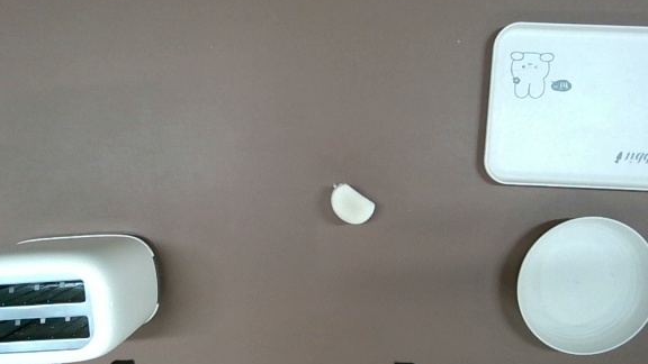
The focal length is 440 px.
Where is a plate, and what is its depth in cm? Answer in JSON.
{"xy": [584, 272], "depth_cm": 62.8}
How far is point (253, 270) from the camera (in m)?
0.637
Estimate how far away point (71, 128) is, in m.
0.622
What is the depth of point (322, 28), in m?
0.604
